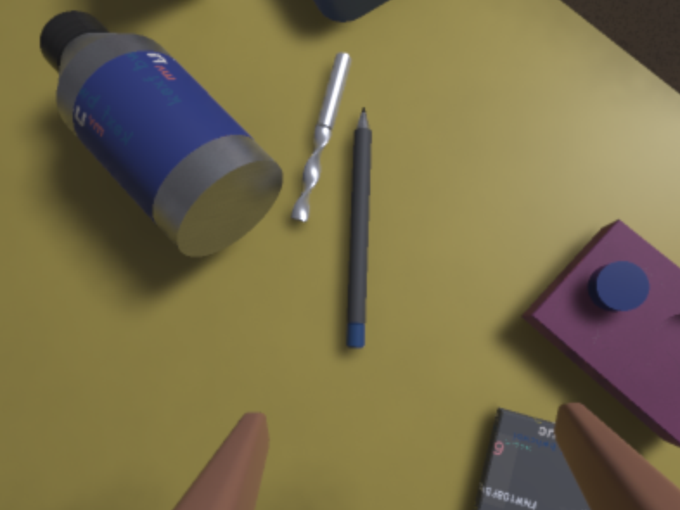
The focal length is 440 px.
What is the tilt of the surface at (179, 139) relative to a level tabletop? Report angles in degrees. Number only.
13

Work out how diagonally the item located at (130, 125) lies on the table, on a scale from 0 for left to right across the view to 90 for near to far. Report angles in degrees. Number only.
47

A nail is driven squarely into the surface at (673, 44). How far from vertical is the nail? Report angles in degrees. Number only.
47

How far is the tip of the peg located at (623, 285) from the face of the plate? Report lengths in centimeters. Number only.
0.9

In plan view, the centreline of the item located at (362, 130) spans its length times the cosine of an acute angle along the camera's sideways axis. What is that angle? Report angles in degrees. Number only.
88

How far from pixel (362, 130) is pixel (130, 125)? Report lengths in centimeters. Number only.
9.6

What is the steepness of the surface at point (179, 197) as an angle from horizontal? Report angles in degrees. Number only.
19

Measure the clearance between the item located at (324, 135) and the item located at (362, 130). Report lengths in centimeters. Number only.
1.0

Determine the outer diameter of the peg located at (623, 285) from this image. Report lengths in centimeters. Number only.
2.0

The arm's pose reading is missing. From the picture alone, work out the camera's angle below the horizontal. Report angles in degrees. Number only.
77

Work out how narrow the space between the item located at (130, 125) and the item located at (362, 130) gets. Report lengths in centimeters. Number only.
3.2

